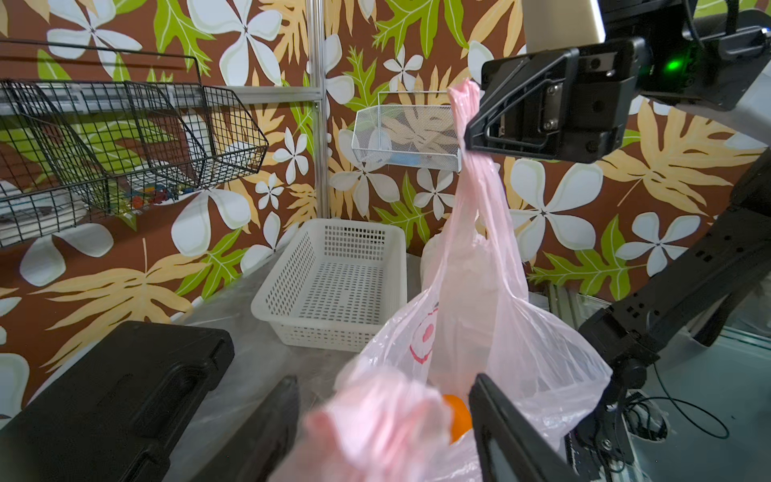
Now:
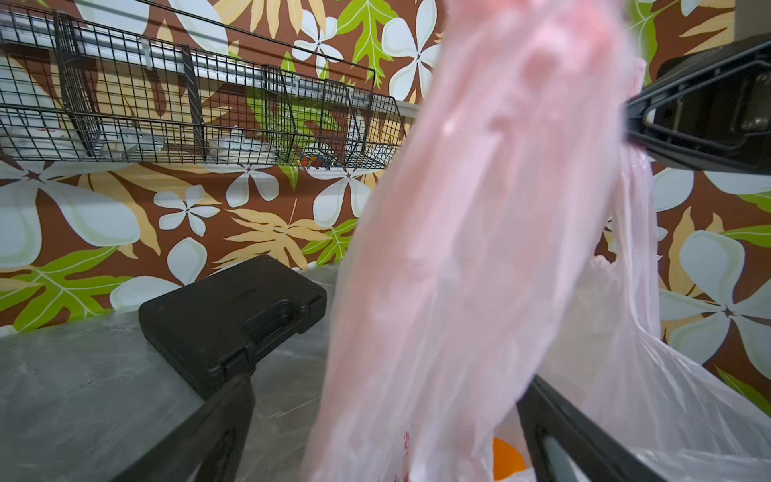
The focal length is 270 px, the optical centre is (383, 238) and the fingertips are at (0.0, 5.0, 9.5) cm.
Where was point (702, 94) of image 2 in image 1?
[517, 105]
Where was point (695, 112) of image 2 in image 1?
[514, 118]
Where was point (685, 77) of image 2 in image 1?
[506, 95]
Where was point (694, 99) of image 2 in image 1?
[512, 109]
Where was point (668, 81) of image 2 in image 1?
[495, 98]
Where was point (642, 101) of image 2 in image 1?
[481, 120]
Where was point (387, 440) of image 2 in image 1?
out of view
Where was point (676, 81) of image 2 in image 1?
[501, 99]
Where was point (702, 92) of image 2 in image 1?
[517, 105]
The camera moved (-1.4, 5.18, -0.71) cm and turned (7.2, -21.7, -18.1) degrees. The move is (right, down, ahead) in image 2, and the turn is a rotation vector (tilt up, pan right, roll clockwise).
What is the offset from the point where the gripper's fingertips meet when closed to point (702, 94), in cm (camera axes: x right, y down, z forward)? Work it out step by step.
In image 1: (517, 105)
Lens distortion: small
Without the rotation = (517, 105) rotated by (-7.2, 21.7, 18.1) degrees = (716, 186)
Disparity in y = 186 - 94 = 92 px
Pixels from centre = 186 - 238 = -52 px
Depth = (focal length · move down - pixels from centre · move ahead) / disparity = (270 · 5.18 - (-52) · (-0.71)) / 92 = (1398.6 - 36.92) / 92 = 1361.68 / 92 = 14.8 cm
Right of the camera ≈ 17.5 cm
Down from the camera ≈ -7.4 cm
Offset = (right, down, depth) - fingertips = (17.5, -7.4, 14.8) - (0.0, 5.0, 9.5) = (17.5, -12.4, 5.3) cm
Would the fingertips close on that exact spot? no
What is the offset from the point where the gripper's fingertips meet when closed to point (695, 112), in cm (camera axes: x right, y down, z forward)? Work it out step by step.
In image 1: (514, 118)
Lens distortion: small
Without the rotation = (514, 118) rotated by (-7.2, 21.7, 18.1) degrees = (706, 201)
Disparity in y = 201 - 112 = 89 px
Pixels from centre = 201 - 238 = -37 px
Depth = (focal length · move down - pixels from centre · move ahead) / disparity = (270 · 5.18 - (-37) · (-0.71)) / 89 = (1398.6 - 26.27) / 89 = 1372.33 / 89 = 15.4 cm
Right of the camera ≈ 17.8 cm
Down from the camera ≈ -6.7 cm
Offset = (right, down, depth) - fingertips = (17.8, -6.7, 15.4) - (0.0, 5.0, 9.5) = (17.8, -11.7, 5.9) cm
Would the fingertips close on that exact spot? no
